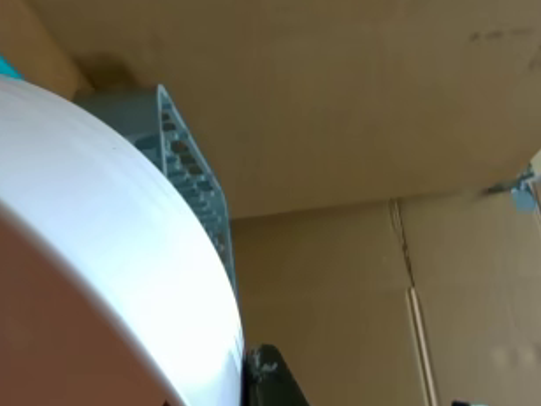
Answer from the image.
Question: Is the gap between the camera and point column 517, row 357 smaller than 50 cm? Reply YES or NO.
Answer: NO.

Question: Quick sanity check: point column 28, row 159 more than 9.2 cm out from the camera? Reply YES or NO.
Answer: NO.

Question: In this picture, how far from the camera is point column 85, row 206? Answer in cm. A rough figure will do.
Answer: 7 cm.

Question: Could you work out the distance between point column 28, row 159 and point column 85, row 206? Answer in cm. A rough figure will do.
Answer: 1 cm.

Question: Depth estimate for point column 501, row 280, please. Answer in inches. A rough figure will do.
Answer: 49 in.

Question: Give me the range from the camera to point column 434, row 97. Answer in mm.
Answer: 862 mm.

